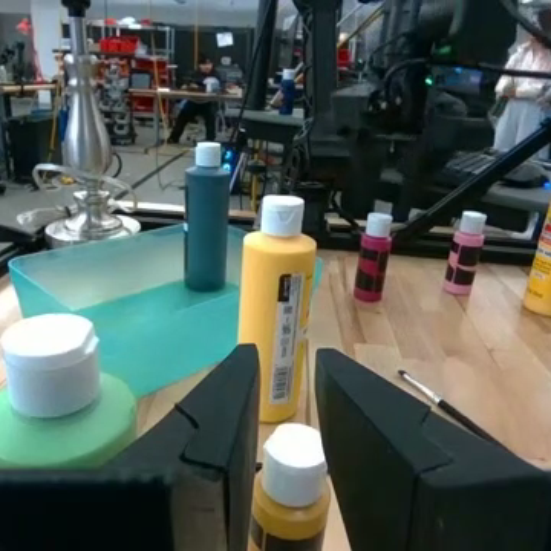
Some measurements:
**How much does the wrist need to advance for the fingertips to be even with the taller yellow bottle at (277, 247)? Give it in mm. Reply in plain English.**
The along-axis distance from the fingertips to the taller yellow bottle at (277, 247) works out to 212 mm.

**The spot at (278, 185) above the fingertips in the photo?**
Yes.

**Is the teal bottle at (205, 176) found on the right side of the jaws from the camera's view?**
No

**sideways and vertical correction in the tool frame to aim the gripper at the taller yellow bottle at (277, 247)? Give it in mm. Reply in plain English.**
The alignment correction needed for the taller yellow bottle at (277, 247) in the gripper frame is 11 mm right and 34 mm down.

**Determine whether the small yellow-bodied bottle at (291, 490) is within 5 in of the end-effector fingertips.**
Yes

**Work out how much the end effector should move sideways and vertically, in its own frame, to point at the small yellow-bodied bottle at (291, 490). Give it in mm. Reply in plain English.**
The alignment correction needed for the small yellow-bodied bottle at (291, 490) in the gripper's frame is 8 mm right and 86 mm down.

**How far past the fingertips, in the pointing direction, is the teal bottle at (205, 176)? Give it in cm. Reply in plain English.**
The teal bottle at (205, 176) lies ahead of the gripper tips, along the gripper axis, by 42.3 cm.

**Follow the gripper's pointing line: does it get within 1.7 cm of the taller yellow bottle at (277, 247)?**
No

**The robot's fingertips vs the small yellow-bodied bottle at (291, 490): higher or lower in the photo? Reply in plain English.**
The robot's fingertips are higher in the photo.

